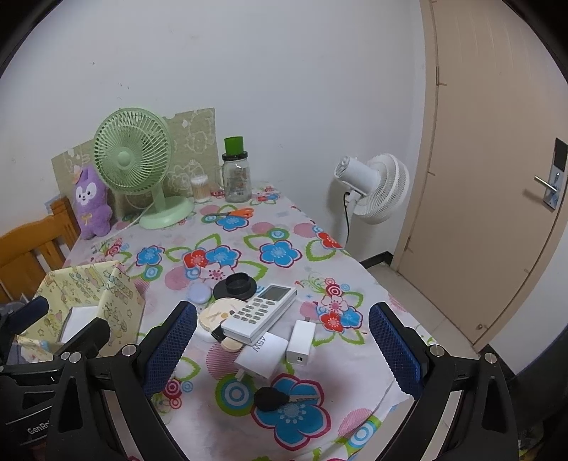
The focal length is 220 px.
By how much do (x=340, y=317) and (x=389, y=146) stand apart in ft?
3.15

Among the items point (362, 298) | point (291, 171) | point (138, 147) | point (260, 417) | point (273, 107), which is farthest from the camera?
point (291, 171)

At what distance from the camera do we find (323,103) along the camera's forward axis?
2.247ft

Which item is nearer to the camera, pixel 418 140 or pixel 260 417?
pixel 260 417

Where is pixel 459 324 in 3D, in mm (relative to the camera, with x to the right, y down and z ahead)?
(1075, 497, 937)

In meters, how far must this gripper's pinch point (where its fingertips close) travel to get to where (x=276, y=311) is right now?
0.15

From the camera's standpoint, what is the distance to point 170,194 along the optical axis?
2.118 ft

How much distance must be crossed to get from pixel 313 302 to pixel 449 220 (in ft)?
3.43

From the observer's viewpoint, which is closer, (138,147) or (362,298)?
(362,298)

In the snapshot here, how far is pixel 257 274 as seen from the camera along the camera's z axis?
0.37 metres

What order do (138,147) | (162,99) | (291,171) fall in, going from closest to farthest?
(138,147) < (162,99) < (291,171)

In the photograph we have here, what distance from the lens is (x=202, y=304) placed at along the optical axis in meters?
0.32

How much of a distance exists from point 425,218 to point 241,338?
1224mm

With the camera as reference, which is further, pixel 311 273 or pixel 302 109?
pixel 302 109

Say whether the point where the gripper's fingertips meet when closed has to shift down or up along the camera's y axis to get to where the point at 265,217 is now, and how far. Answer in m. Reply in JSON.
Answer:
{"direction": "up", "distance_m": 0.100}

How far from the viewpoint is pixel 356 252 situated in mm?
1270

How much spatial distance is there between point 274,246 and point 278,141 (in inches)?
17.66

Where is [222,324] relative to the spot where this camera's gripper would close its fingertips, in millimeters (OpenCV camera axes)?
(-72, 61, 112)

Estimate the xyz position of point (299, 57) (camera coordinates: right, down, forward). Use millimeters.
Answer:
(60, -638, 549)

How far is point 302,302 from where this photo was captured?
0.32 meters

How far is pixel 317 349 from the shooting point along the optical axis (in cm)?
25.8

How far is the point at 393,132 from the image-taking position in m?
0.88

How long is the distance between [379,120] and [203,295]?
0.98 metres

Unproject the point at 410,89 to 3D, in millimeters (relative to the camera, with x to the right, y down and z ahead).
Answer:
(652, -781, 764)

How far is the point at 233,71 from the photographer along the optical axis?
20.13 inches

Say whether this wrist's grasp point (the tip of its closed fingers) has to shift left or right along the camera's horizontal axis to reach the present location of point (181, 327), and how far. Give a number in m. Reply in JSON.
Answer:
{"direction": "left", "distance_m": 0.049}

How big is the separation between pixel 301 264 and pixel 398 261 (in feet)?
3.97
